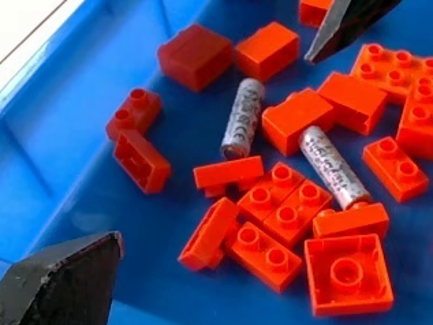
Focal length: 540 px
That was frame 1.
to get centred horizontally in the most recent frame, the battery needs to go left.
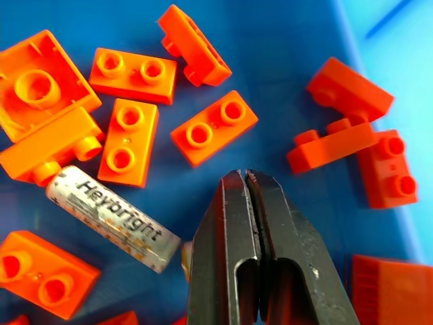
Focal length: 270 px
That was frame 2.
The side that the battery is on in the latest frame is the left.
